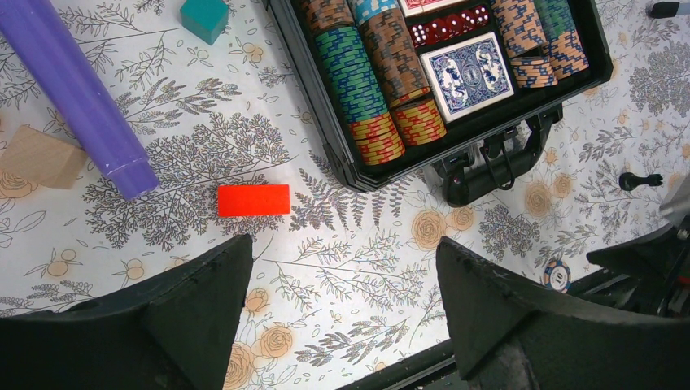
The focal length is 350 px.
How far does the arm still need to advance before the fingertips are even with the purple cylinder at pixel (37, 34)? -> 13.3 cm
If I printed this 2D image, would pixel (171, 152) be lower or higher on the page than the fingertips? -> higher
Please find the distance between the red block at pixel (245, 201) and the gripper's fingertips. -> 14.3 cm
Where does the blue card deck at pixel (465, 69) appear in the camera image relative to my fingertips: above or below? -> above
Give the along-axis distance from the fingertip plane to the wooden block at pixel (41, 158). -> 7.5 cm
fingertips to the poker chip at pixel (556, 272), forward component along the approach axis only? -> 11.0 cm
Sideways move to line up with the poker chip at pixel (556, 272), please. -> 24.3 cm to the right
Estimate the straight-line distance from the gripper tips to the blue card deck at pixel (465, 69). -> 25.5 cm
